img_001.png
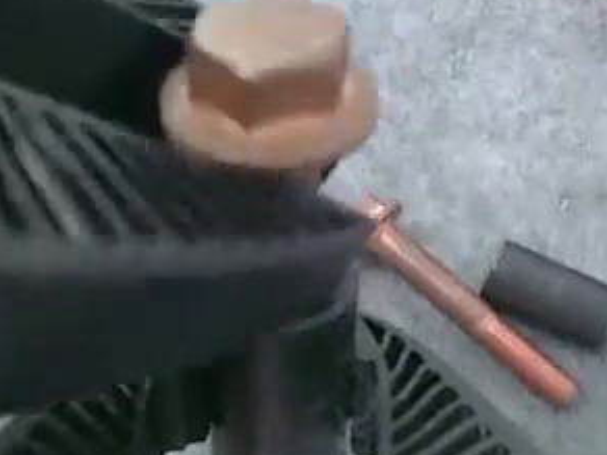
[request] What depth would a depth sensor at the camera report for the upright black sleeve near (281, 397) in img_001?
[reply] Approximately 4.6 inches.
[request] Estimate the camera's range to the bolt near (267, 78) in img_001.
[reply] Estimated at 2.9 inches.
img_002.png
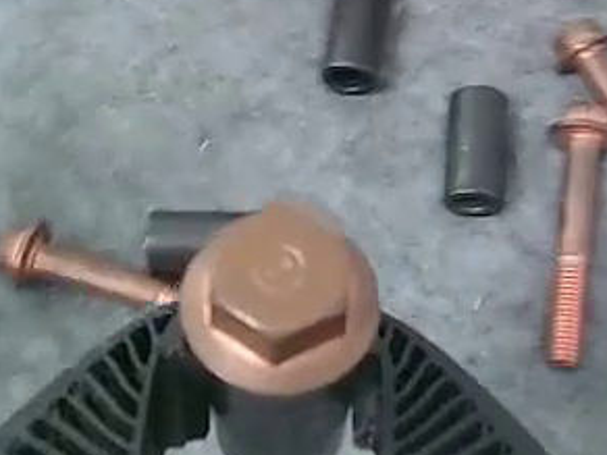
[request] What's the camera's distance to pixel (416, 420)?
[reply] Pixel (416, 420) sits about 4.3 inches away.
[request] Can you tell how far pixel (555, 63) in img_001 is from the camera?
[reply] 11.8 inches from the camera.
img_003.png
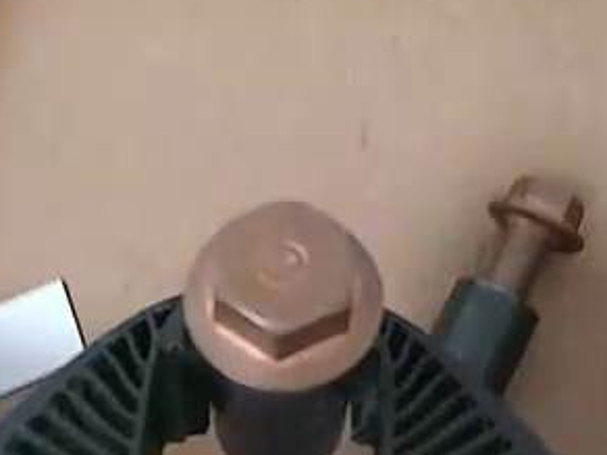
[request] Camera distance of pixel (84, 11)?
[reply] Roughly 9.1 inches.
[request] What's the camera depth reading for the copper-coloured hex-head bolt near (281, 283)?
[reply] Looks like 4.3 inches.
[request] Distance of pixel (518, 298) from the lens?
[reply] Its depth is about 7.4 inches.
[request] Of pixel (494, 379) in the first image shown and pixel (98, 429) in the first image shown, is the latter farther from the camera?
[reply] nope
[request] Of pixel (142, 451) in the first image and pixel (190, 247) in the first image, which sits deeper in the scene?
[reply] Probably pixel (142, 451) in the first image.
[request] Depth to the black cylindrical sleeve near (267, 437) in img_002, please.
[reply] About 4.8 inches from the camera.
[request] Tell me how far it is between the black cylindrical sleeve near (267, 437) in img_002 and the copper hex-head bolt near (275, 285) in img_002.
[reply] Estimated: 0.9 inches.
